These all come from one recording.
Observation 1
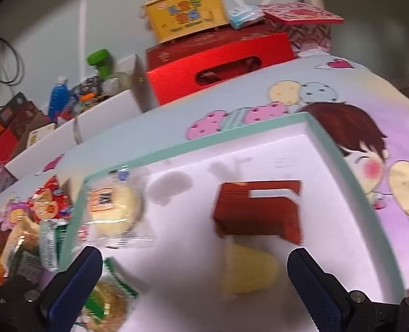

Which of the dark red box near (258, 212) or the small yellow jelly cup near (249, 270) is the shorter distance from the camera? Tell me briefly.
The small yellow jelly cup, it seems.
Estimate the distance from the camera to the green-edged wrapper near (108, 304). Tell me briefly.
14.8 cm from the camera.
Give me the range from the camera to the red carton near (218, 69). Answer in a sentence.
It's 44.7 cm away.
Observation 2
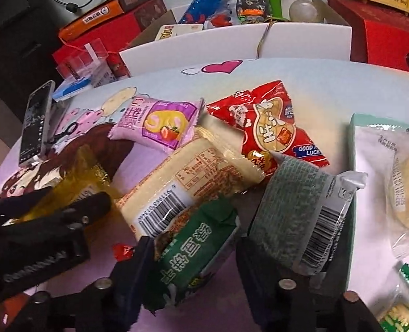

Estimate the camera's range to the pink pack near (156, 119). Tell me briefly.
Roughly 19.8 cm from the viewpoint.
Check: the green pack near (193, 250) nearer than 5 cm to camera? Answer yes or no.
no
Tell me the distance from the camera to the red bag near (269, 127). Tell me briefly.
15.1 cm or so.
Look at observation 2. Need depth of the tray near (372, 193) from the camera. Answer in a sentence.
It's roughly 13.3 cm from the lens.
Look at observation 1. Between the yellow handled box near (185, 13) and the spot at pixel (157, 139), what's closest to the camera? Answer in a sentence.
The spot at pixel (157, 139) sits closer.
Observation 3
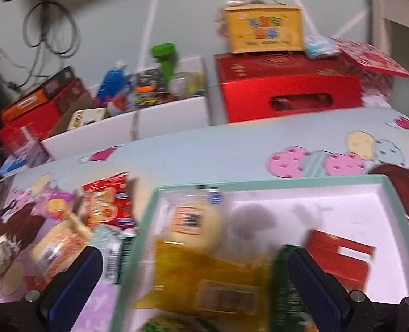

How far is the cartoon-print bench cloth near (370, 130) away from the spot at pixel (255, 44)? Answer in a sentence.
The distance is about 36.8 cm.
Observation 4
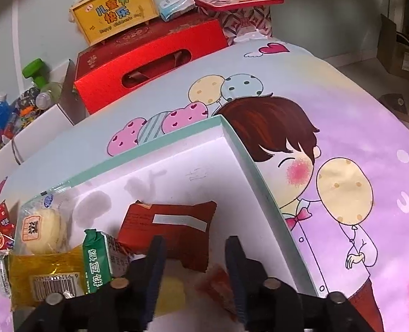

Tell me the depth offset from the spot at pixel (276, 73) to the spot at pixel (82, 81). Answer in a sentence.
It's 8.9 cm farther away.
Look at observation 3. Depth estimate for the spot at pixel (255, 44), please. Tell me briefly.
Somewhere near 51.8 cm.
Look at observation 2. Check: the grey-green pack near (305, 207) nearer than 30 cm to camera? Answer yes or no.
yes
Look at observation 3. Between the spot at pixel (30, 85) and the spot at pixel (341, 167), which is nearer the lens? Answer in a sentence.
The spot at pixel (341, 167) is nearer the lens.
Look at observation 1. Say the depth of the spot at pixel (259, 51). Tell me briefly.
About 43.7 cm from the camera.
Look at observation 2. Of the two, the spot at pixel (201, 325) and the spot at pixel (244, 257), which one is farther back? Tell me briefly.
The spot at pixel (201, 325).
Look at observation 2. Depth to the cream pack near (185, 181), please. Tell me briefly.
13.8 cm from the camera.
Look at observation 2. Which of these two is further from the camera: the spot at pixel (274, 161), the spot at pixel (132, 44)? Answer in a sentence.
The spot at pixel (132, 44) is the more distant one.
